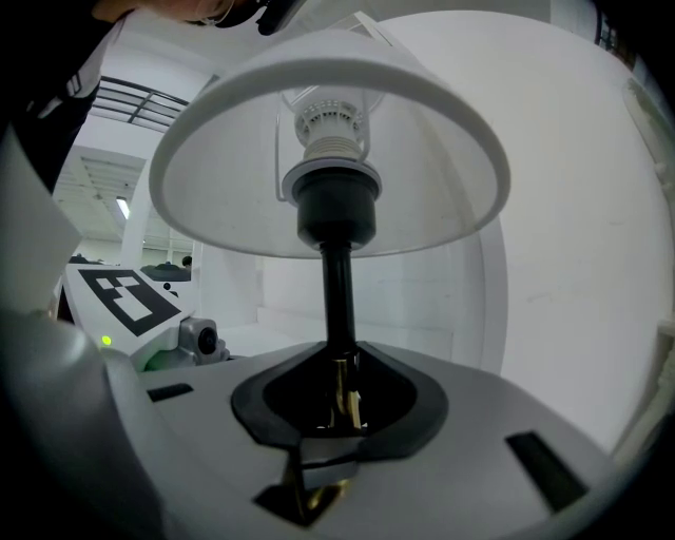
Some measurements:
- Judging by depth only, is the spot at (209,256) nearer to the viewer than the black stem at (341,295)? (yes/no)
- No
